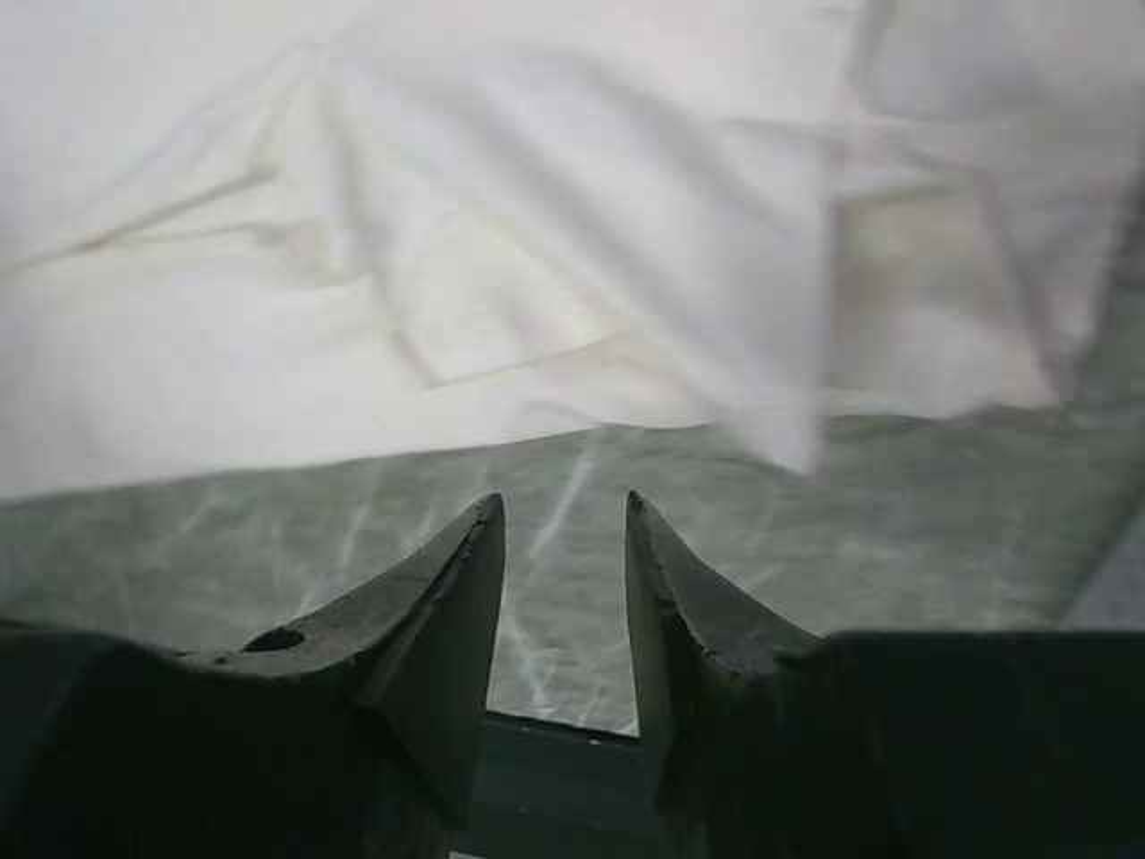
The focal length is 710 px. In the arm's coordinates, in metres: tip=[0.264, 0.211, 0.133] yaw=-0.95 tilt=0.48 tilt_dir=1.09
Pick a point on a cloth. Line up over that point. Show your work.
Cloth: pixel (308, 233)
Spot straight below the gripper: (648, 347)
Gap right in the picture ≈ -0.128 m
Gap up in the picture ≈ 0.034 m
Picture right, in the arm's axes = (cos(yaw), sin(yaw)) = (cos(-0.95), sin(-0.95)) = (0.582, -0.813)
Picture up, in the arm's axes = (-sin(yaw), cos(yaw)) = (0.813, 0.582)
Move = gap right · picture right + gap up · picture up = -0.128 · (0.582, -0.813) + 0.034 · (0.813, 0.582) = (-0.047, 0.124) m
Target = tip + move = (0.264, 0.211) + (-0.047, 0.124) = (0.217, 0.335) m
Distance to move = √((-0.047)² + 0.124²) = 0.133 m
Already lined up (within 0.02 m)? 0.133 ≥ 0.02, so no
